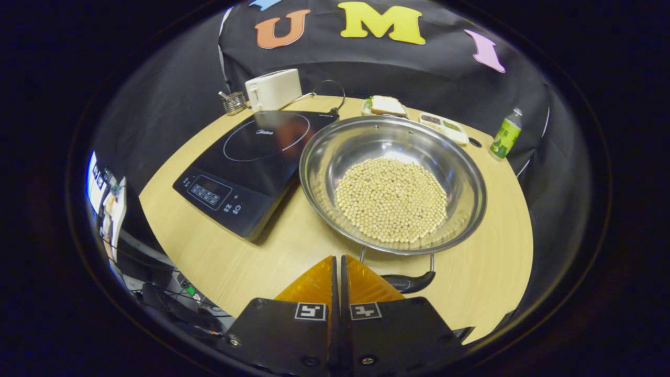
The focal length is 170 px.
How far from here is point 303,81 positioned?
62.7cm

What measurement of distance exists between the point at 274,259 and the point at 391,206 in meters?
0.193

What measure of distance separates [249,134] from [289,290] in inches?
13.81

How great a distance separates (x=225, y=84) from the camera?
0.546 meters

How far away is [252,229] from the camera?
178mm

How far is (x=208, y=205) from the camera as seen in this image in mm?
196

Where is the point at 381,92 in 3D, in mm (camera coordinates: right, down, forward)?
(202, -510, 611)

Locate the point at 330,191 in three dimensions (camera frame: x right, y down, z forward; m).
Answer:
(-0.010, -0.002, 0.257)

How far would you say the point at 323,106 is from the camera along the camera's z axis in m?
0.540

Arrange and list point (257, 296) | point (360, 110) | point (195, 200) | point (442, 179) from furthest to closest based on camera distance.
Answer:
point (360, 110), point (442, 179), point (195, 200), point (257, 296)

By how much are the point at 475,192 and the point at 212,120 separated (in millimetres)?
1113

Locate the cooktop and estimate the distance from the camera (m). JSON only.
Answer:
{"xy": [248, 159], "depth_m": 0.257}

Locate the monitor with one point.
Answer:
(97,183)

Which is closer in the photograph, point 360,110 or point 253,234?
point 253,234

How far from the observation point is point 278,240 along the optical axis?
0.220m

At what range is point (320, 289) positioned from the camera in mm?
88

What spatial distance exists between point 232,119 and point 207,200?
0.489m

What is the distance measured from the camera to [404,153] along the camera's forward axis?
1.000 feet

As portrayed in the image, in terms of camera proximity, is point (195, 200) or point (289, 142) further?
point (289, 142)
